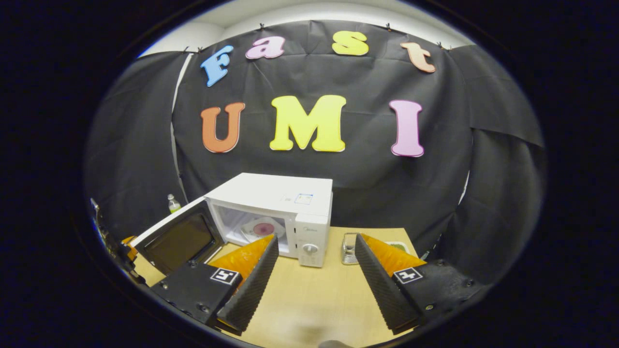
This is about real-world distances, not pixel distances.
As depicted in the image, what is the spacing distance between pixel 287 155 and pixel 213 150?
0.474 m

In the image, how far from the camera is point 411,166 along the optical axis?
636 millimetres

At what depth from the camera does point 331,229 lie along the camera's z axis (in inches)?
26.49

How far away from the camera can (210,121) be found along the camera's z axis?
717 millimetres

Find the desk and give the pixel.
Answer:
[309, 295]

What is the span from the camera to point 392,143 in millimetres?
628

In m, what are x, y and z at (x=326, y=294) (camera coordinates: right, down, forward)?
(0.046, 0.396, 0.337)

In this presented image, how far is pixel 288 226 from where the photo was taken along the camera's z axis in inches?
16.57

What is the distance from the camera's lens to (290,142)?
71.6 cm

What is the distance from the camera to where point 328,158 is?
0.709m

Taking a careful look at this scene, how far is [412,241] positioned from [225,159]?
1.298m

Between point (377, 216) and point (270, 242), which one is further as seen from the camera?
point (377, 216)

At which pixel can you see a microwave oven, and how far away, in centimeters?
(275,212), 40.9 centimeters

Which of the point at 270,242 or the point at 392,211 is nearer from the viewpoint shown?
the point at 270,242

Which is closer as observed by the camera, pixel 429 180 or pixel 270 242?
pixel 270 242

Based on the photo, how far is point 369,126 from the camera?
629 mm

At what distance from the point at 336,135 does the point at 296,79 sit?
1.239 feet

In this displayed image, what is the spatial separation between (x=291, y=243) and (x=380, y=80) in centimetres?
86.4

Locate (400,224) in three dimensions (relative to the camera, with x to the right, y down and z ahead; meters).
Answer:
(0.510, 0.306, 0.744)
